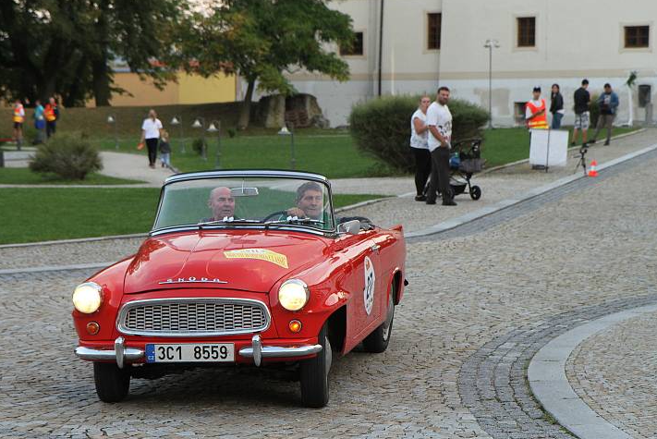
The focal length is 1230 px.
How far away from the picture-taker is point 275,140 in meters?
49.9

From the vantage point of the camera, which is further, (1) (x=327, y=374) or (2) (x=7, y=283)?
(2) (x=7, y=283)

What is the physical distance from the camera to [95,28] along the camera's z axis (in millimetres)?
61303

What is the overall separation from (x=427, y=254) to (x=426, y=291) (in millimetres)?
2829

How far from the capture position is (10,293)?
12.2 meters

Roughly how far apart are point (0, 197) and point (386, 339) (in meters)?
15.9

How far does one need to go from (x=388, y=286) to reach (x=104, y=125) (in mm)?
53917

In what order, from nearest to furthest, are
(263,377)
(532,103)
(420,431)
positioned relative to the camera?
(420,431) → (263,377) → (532,103)

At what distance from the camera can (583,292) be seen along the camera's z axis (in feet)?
39.3

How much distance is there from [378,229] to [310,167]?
22538 millimetres

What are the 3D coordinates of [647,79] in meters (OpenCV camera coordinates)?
(15.81, -6.92, 60.81)

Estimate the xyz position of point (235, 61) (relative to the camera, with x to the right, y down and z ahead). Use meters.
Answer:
(-4.83, -8.17, 63.59)

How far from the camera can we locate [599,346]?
9.05m

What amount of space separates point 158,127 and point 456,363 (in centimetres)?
2595

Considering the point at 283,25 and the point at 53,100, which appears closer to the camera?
the point at 53,100

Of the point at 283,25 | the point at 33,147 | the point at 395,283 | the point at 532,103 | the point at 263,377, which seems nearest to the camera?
the point at 263,377

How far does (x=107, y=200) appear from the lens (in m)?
23.3

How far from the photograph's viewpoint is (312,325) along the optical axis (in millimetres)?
7130

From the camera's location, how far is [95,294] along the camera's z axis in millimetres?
7277

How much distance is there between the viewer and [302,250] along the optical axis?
7.85 meters

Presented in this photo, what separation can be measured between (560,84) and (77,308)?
58804 mm

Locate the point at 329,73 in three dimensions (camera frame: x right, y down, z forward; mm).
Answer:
(49, -7677, 64614)

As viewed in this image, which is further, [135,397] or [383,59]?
[383,59]
